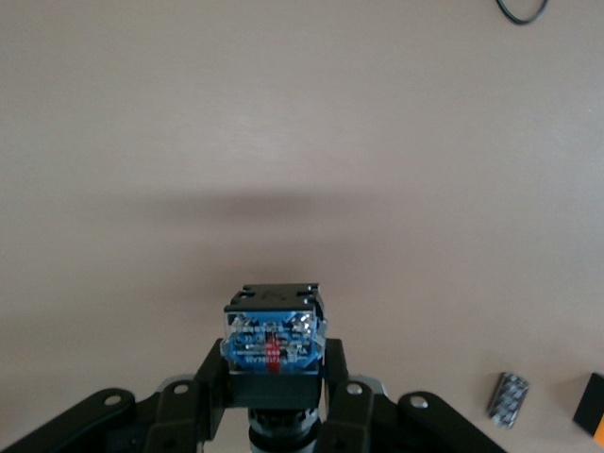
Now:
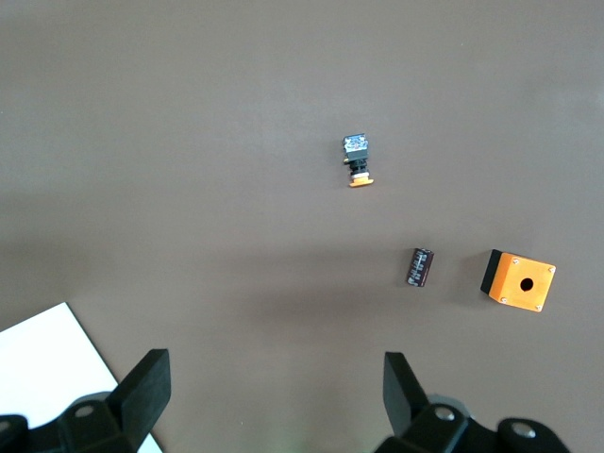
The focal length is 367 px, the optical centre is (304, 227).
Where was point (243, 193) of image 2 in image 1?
hidden
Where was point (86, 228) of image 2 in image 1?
[23, 354]
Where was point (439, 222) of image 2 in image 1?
[531, 339]
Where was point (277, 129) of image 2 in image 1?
[332, 215]
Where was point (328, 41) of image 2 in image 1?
[413, 95]
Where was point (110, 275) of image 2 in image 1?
hidden
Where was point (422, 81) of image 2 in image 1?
[530, 159]
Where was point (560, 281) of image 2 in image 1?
out of view
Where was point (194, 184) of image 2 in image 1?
[204, 290]
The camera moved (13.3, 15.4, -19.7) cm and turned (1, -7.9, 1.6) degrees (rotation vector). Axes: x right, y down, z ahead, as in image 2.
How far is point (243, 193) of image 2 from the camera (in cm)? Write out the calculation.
Match in image 1: hidden, so can't triangulate
Depth by eye ≈ 62.1 cm
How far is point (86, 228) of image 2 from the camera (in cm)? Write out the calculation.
Match in image 1: (23, 354)
Lens distortion: small
Corrected for the turn = (23, 354) rotated by (-1, 7.9, -1.6) degrees = (98, 356)
Parallax in y = 356 − 228 = 128 px
Pixels from centre = 356 − 227 = 129 px
Depth = (focal length × move down − pixels from centre × move ahead) ÷ parallax = (367 × 15.4 − 129 × (-19.7)) ÷ 128 = (5651.8 − (-2541.3)) ÷ 128 = 8193.1 ÷ 128 = 64.0 cm
